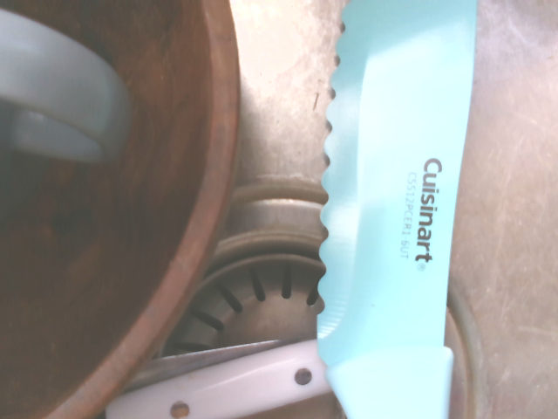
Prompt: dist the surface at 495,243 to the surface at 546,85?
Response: 5.0 cm

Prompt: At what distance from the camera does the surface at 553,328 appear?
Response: 15.7 cm

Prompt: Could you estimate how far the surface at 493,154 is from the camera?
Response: 16.0 cm

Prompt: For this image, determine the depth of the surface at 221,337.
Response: 16.4 cm

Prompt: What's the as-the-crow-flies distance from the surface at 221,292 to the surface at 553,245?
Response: 10.1 cm

